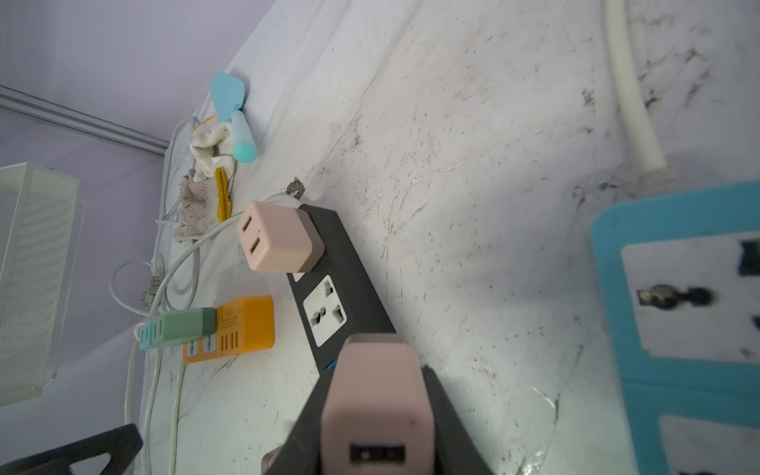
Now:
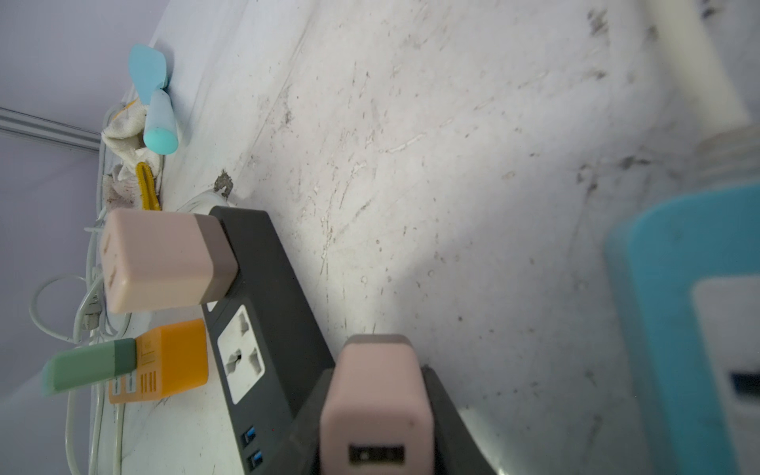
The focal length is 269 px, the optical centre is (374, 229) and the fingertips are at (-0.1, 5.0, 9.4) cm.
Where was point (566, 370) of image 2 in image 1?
[562, 316]
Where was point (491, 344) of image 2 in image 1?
[512, 303]
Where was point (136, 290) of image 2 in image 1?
[271, 254]
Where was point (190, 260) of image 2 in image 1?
[298, 239]
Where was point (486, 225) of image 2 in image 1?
[511, 223]
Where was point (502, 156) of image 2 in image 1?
[524, 178]
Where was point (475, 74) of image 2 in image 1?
[506, 122]
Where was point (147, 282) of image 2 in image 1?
[277, 250]
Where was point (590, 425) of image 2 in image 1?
[576, 351]
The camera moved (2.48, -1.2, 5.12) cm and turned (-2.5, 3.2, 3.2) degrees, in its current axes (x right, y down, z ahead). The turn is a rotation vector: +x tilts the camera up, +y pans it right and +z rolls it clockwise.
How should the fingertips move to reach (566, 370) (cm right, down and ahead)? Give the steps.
Same point in image 1: (562, 316)
Lens distortion: small
Without the rotation = (562, 316) rotated by (2.5, -3.2, -3.2) degrees = (542, 291)
Disparity in y = 291 − 370 = -79 px
Pixels from centre = 291 − 229 = 62 px
Depth = (focal length × move down − pixels from centre × move ahead) ÷ disparity = (269 × (-1.2) − 62 × 5.12) ÷ (-79) = (-322.8 − 317.44) ÷ (-79) = -640.24 ÷ (-79) = 8.1 cm
Right of the camera ≈ 5.8 cm
Down from the camera ≈ 4.0 cm
From the fingertips = (right, down, depth) − fingertips = (5.8, 4.0, 8.1) − (-0.1, 5.0, 9.4) = (5.9, -1.0, -1.3) cm
Between the fingers? no
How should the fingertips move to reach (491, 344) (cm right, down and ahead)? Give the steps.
Same point in image 1: (512, 303)
Lens distortion: small
Without the rotation = (512, 303) rotated by (2.5, -3.2, -3.2) degrees = (496, 282)
Disparity in y = 282 − 344 = -62 px
Pixels from centre = 282 − 229 = 53 px
Depth = (focal length × move down − pixels from centre × move ahead) ÷ disparity = (269 × (-1.2) − 53 × 5.12) ÷ (-62) = (-322.8 − 271.36) ÷ (-62) = -594.16 ÷ (-62) = 9.6 cm
Right of the camera ≈ 4.2 cm
Down from the camera ≈ 3.8 cm
From the fingertips = (right, down, depth) − fingertips = (4.2, 3.8, 9.6) − (-0.1, 5.0, 9.4) = (4.3, -1.2, 0.2) cm
Between the fingers? maybe
